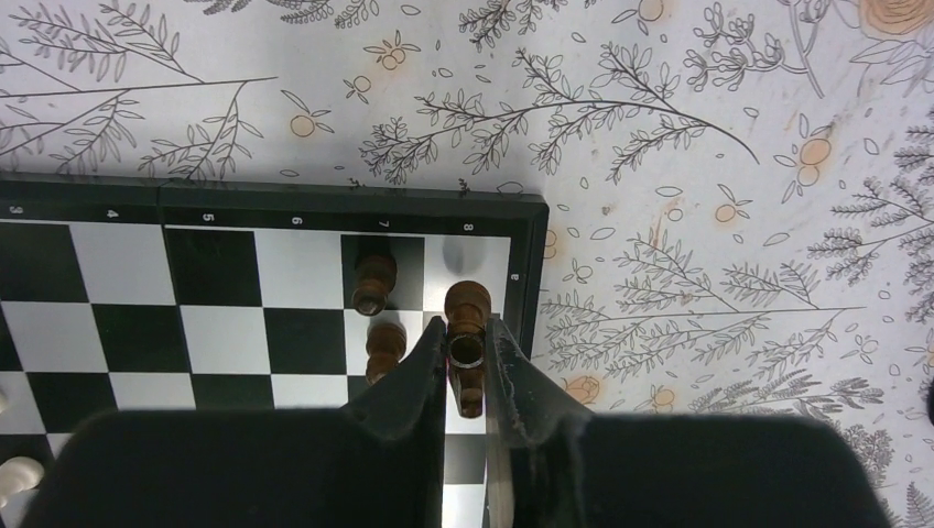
what is distance between the dark brown pawn at (378, 264) and the chessboard at (176, 281)
Use mm. Digits only. 78
What's the distance to the dark brown pawn at (378, 264) from the camera position? Use mm. Digits only. 177
How wide is the dark brown pawn at (378, 264) from the gripper's point of view? Use mm. Digits only. 13
